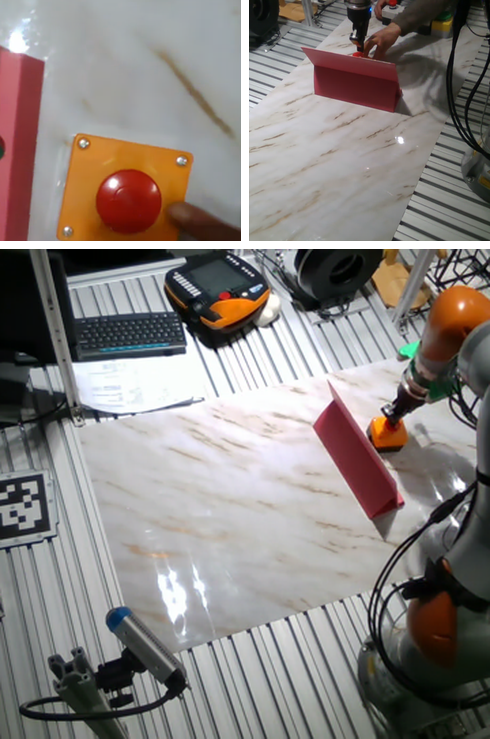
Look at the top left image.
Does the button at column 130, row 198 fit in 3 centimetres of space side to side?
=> No
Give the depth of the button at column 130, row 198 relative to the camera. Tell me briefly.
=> Close to 35.7 centimetres.
